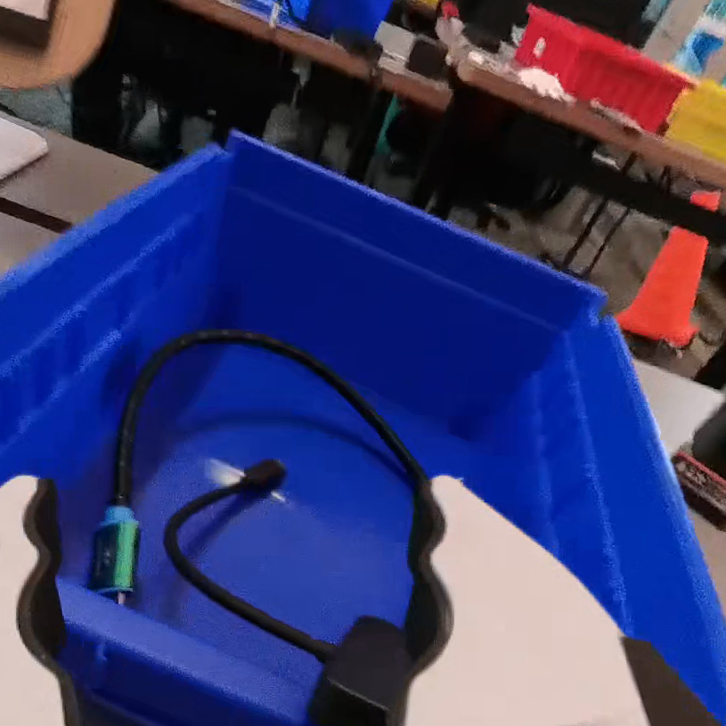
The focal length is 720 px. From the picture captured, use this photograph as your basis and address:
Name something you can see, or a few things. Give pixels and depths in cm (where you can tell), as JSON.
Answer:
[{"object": "small black adapter box", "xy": [365, 679], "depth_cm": 17.0}, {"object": "small connector", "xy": [263, 474], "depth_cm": 32.2}, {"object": "blue bin", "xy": [27, 374], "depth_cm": 21.4}, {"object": "short black cable", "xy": [217, 337]}, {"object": "teal-and-green plug", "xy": [115, 550], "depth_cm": 22.7}]

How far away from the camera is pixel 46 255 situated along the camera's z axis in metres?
0.216

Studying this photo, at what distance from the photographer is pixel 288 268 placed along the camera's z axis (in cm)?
41.7

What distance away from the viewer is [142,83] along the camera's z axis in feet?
6.127

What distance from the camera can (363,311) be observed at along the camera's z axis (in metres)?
0.424

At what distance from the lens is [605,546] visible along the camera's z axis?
0.257m

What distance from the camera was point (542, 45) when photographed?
6.170 ft

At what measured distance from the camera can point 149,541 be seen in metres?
0.266

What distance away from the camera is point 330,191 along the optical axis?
404 millimetres
